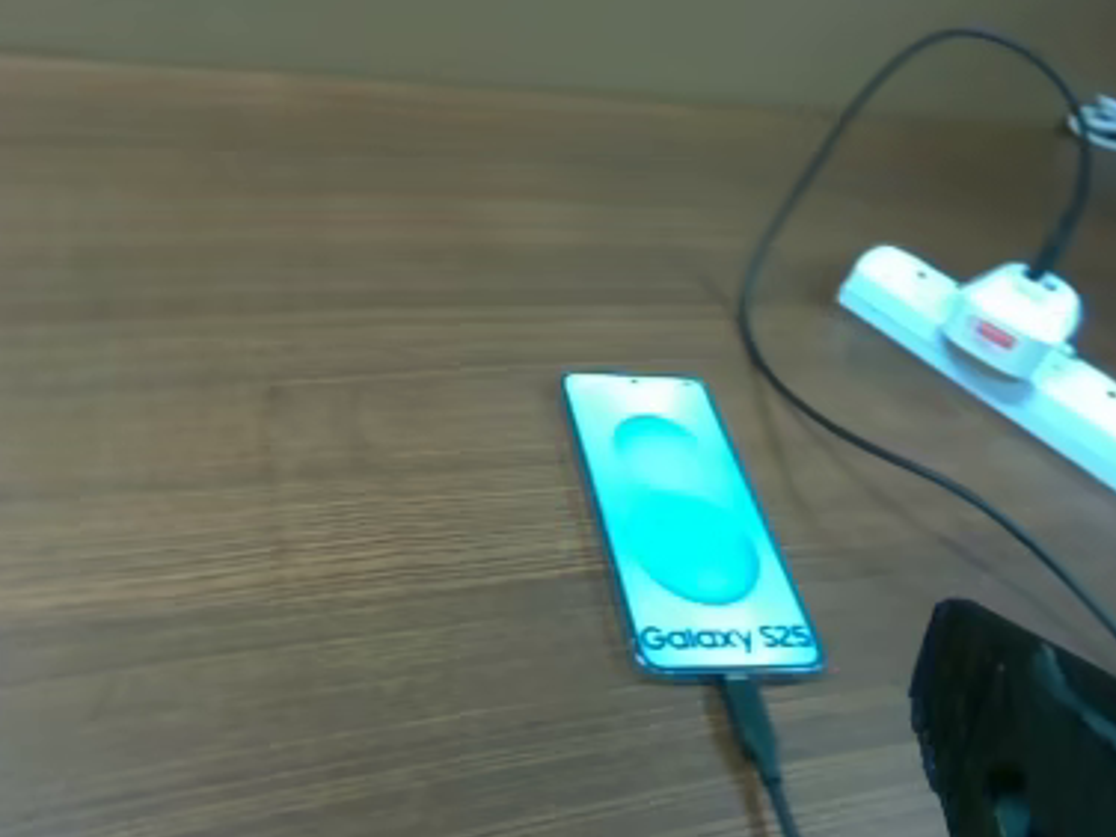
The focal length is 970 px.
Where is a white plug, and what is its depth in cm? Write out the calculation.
Position in the image: (1010, 325)
Edge pixels: (984, 363), (1036, 280)
Apparent span = sqrt((1036 - 984)**2 + (363 - 280)**2) = 98 px
Real span ~ 4.9 cm
Depth = focal length * real span / apparent span = 970 * 4.9 / 98 = 48.5 cm
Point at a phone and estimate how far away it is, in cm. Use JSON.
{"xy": [707, 589], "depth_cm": 35.3}
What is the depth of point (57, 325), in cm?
40.3
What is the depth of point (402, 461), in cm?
38.2
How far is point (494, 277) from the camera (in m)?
0.493
